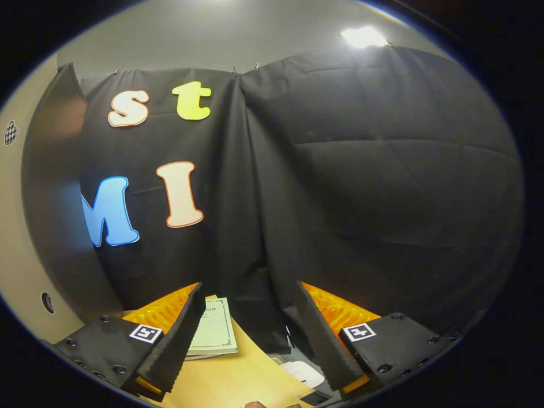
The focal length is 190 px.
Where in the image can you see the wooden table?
(231, 384)

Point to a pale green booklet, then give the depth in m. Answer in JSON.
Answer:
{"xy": [215, 332], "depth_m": 0.390}

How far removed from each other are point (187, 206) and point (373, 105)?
0.84m

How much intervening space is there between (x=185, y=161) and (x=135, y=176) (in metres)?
0.23

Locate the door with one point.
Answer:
[2,228]

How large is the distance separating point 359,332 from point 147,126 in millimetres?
900

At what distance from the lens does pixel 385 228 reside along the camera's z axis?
501mm

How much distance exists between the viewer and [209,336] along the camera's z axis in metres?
0.37

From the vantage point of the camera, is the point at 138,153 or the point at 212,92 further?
the point at 212,92

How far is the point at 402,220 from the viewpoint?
0.46 m

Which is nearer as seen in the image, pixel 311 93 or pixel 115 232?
pixel 115 232

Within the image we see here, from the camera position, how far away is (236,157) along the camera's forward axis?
0.82m

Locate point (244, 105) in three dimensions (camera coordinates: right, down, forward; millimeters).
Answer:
(-129, -595, 843)

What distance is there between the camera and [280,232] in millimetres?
768

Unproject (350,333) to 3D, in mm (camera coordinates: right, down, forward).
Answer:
(43, 73, 65)

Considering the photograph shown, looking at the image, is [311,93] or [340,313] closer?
[340,313]

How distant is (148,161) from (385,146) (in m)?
0.87

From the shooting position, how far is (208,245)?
772 mm

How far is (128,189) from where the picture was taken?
55.8cm

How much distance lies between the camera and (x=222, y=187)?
0.80 m
